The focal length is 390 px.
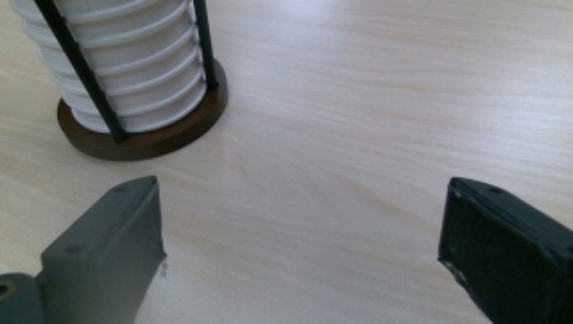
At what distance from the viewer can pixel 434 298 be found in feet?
0.513

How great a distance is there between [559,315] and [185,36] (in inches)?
7.45

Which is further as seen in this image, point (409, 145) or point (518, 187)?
point (409, 145)

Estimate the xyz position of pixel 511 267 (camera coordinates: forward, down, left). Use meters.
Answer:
(0.075, 0.020, -0.043)

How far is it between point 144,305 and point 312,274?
0.072m

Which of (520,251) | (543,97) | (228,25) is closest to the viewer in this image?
(520,251)

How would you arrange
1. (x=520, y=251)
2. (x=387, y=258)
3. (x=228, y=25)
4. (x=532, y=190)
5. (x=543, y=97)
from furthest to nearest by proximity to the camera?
(x=228, y=25) > (x=543, y=97) > (x=532, y=190) > (x=387, y=258) > (x=520, y=251)

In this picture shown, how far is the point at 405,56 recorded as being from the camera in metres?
0.275

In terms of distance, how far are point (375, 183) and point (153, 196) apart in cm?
13.0

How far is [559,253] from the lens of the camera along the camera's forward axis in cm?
6.5

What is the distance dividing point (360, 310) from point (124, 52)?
0.512 ft

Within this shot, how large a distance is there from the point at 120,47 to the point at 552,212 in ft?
0.699

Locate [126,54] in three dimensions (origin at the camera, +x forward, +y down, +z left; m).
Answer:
(0.183, -0.051, 0.076)

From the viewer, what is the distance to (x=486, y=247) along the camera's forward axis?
0.082 meters

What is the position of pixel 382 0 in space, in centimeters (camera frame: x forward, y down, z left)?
(33.4, -13.5, -8.0)

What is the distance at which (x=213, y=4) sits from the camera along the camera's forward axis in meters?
0.346

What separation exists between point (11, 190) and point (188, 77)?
0.116 meters

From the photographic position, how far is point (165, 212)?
191 millimetres

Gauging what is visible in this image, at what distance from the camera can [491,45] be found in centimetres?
27.9

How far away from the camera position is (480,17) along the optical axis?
1.005ft

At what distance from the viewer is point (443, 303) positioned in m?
0.155

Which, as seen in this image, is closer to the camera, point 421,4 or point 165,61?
point 165,61

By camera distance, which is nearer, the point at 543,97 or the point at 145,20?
the point at 145,20
